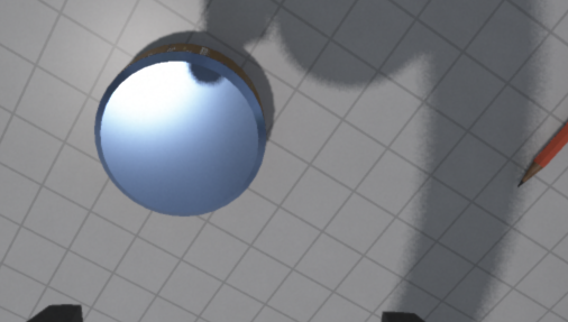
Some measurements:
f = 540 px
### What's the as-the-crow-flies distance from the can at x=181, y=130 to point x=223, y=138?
2 cm

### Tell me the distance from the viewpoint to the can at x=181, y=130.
26 cm

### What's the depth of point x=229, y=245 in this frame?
32 cm

